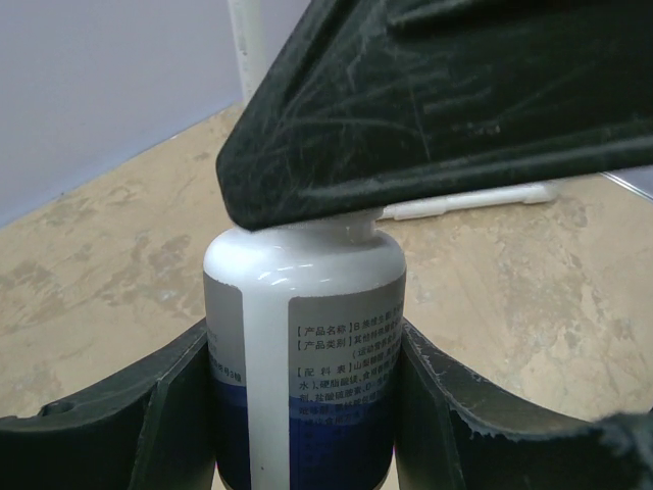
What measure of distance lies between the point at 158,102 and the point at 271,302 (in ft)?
2.197

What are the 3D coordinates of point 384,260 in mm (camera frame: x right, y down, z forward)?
(13, 3, 96)

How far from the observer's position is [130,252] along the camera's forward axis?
0.560 m

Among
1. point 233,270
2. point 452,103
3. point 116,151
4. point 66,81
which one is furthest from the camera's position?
point 116,151

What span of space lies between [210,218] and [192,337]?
0.497 m

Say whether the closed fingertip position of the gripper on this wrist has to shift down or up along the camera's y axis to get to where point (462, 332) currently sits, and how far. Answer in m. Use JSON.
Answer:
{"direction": "down", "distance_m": 0.074}

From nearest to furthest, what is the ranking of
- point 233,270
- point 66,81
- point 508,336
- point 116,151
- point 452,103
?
point 452,103, point 233,270, point 508,336, point 66,81, point 116,151

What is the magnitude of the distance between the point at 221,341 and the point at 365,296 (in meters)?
0.034

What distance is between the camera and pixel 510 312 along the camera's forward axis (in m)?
0.511

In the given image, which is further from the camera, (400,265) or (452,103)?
(400,265)

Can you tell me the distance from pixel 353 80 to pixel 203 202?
22.60 inches

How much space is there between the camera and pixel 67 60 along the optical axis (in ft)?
1.793

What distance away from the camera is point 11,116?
540mm

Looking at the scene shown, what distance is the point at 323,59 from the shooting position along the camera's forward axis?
0.066 m

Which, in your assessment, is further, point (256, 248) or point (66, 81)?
point (66, 81)

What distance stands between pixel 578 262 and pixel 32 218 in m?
0.720

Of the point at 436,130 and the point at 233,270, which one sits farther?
the point at 233,270

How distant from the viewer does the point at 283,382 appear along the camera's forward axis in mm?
94

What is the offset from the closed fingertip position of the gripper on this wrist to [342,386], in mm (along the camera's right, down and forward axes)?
(9, 5, -53)

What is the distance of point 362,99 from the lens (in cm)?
6.5

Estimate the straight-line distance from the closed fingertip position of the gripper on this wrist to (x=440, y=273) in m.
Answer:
0.422

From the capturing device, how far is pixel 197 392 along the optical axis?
10.4 centimetres

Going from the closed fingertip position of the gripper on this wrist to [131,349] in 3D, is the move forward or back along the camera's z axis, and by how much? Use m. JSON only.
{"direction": "forward", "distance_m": 0.334}

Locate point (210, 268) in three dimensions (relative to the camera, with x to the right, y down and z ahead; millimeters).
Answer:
(-25, 5, 97)

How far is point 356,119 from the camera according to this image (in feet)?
0.218

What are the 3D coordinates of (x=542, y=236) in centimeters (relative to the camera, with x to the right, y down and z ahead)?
(28.6, -1.1, 57.7)

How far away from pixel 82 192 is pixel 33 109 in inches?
4.74
